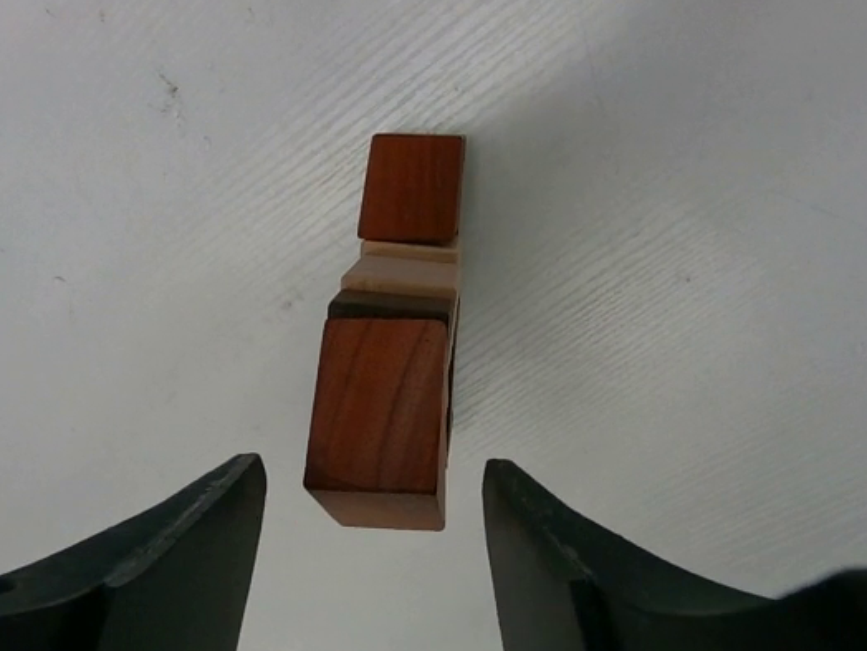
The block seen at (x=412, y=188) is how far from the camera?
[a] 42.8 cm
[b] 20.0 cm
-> [b] 20.0 cm
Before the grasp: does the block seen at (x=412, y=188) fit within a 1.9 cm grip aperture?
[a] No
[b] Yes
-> [a] No
